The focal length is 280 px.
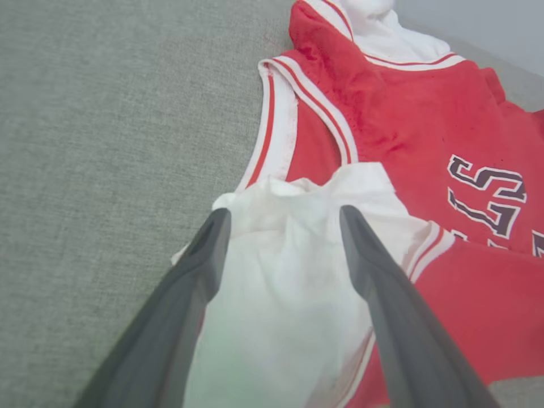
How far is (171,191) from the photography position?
149mm

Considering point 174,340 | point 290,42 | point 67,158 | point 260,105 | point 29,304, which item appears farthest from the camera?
point 290,42

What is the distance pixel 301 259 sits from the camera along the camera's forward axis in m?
0.130

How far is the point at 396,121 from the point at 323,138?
0.058 meters

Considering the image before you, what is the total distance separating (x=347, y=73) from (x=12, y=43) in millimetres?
206

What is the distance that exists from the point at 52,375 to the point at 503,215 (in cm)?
27.5

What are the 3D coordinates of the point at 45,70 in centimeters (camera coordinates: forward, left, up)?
(16.2, 12.9, 7.6)

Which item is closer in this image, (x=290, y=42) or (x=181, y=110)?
(x=181, y=110)

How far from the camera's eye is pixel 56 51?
168 mm

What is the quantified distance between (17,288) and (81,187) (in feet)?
0.162

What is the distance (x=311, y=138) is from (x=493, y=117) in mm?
165

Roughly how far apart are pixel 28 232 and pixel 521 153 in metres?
0.338

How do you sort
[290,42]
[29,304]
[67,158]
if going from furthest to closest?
[290,42], [67,158], [29,304]

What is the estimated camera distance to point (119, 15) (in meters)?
0.190

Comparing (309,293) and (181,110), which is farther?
(181,110)

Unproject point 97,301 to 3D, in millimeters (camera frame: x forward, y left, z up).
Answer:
(125, 74, -41)

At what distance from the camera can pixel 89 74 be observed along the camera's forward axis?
0.166 m

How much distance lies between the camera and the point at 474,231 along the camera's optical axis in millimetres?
176

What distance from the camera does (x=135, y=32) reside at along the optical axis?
187 millimetres

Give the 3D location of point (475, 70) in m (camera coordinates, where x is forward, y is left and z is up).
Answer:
(0.213, -0.172, 0.113)

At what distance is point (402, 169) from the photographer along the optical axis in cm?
17.4

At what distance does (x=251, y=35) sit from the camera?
21.0 cm
